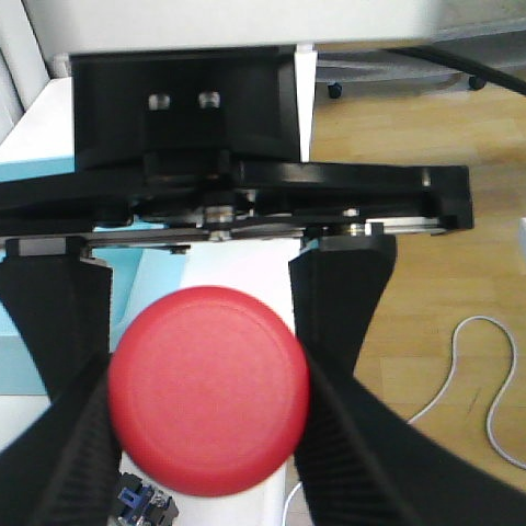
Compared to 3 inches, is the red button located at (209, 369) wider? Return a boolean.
false
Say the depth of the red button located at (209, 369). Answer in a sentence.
The range from the camera to the red button located at (209, 369) is 4.0 inches.
